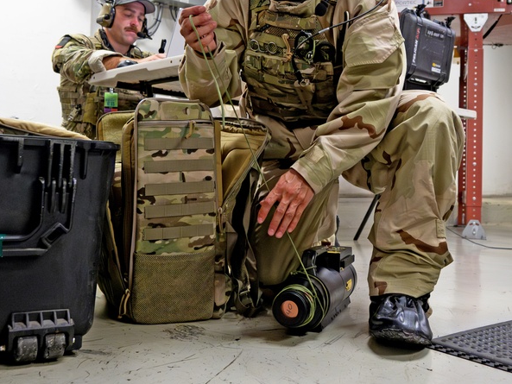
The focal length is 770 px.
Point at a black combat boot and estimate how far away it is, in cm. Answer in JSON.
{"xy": [400, 320], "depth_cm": 161.4}
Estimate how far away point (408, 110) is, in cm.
182.3
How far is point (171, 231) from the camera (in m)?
1.762
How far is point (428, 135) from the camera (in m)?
1.776
